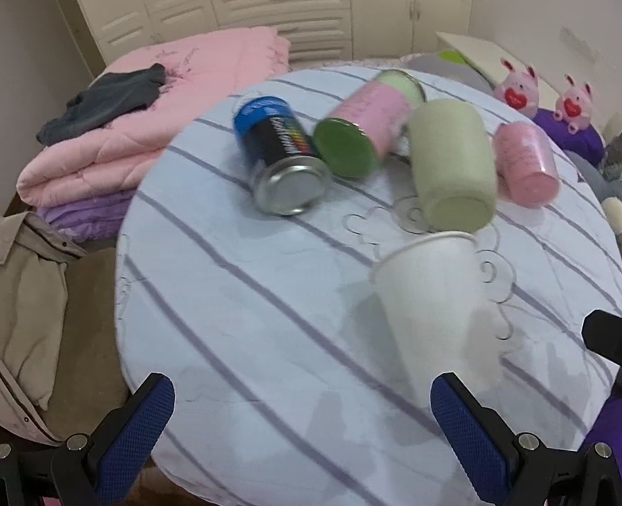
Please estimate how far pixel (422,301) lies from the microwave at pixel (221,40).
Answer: I can't see the microwave here.
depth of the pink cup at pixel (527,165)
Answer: about 225 millimetres
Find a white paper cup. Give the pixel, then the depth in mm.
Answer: (433,298), 155 millimetres
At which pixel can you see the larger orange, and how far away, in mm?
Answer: This photo doesn't show any larger orange.
